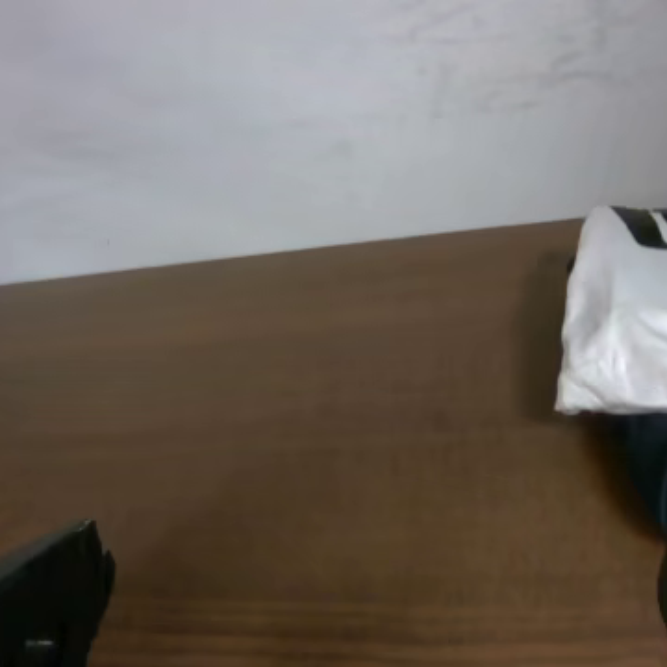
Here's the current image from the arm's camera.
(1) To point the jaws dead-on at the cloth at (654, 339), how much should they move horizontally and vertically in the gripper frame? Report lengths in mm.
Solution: 137 mm right and 60 mm down.
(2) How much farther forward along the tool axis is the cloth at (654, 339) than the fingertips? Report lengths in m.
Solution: Approx. 0.206 m.
